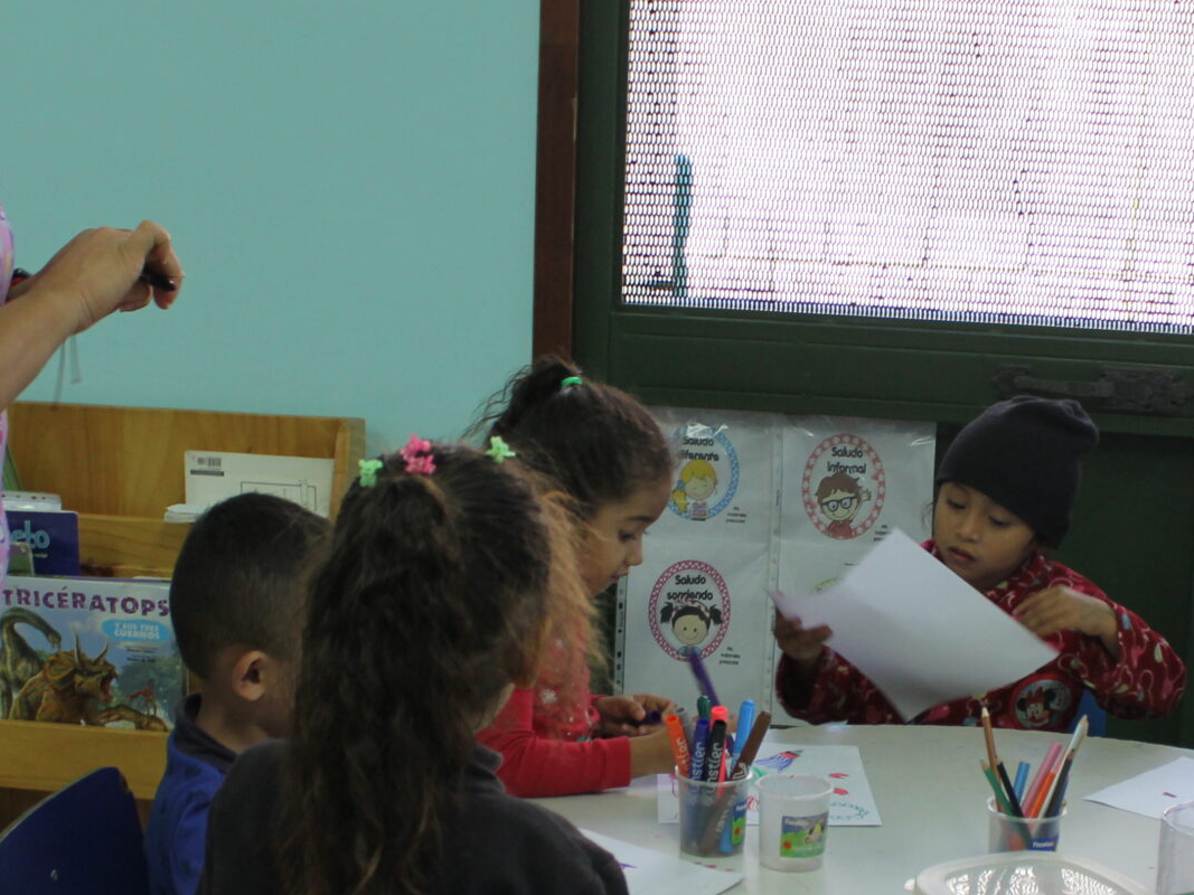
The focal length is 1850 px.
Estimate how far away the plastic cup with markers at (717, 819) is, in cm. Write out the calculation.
Edges: (713, 780), (713, 861)
Physical span ≈ 8.3 cm
Span in pixels = 861 - 780 = 81 px
Distance from the camera = focal length × physical span / span in pixels = 1850 × 8.3 / 81 = 189.6 cm
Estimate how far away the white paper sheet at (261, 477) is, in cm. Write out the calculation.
Edges: (183, 485), (331, 492)
Physical span ≈ 26.9 cm
Span in pixels = √((331 - 183)² + (492 - 485)²) = 148 px
Distance from the camera = focal length × physical span / span in pixels = 1850 × 26.9 / 148 = 336.2 cm
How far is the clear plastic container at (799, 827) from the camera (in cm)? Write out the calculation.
Edges: (795, 775), (795, 871)
Physical span ≈ 9.8 cm
Span in pixels = 871 - 775 = 96 px
Distance from the camera = focal length × physical span / span in pixels = 1850 × 9.8 / 96 = 188.9 cm
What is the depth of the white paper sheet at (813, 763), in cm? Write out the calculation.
Edges: (751, 778), (872, 793)
Physical span ≈ 14.7 cm
Span in pixels = √((872 - 751)² + (793 - 778)²) = 122 px
Distance from the camera = focal length × physical span / span in pixels = 1850 × 14.7 / 122 = 222.9 cm
